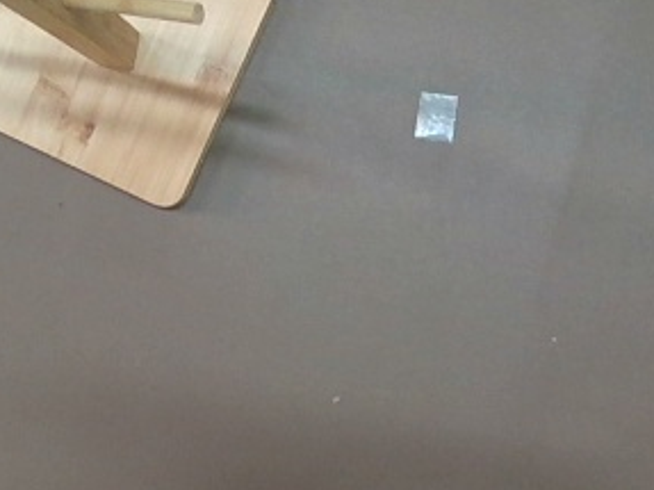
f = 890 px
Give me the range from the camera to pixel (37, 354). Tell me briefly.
585 millimetres, roughly.
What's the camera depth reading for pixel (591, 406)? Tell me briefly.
559 millimetres from the camera.
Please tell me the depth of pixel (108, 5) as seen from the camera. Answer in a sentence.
It's 433 millimetres away.
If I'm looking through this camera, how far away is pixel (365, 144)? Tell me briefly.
573 millimetres or so.
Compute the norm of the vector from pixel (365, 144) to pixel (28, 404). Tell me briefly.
About 281 millimetres apart.
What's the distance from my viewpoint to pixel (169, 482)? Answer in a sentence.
Its depth is about 577 millimetres.
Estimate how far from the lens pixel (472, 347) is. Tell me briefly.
Close to 565 millimetres.
